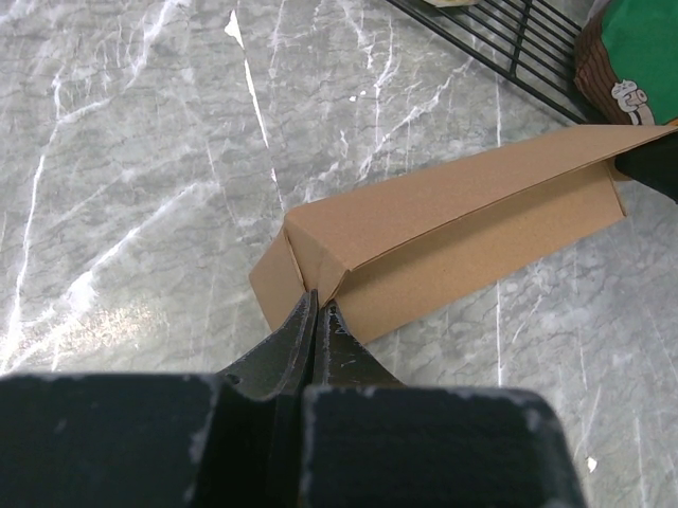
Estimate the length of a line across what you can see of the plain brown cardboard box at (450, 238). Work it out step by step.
Real size ≈ 19.5 cm
Endpoints: (256, 297), (614, 189)
Size in the image = √((614 − 256)² + (297 − 189)²) = 374 px
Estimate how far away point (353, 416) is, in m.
0.032
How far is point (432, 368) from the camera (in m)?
0.263
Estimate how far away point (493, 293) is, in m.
0.291
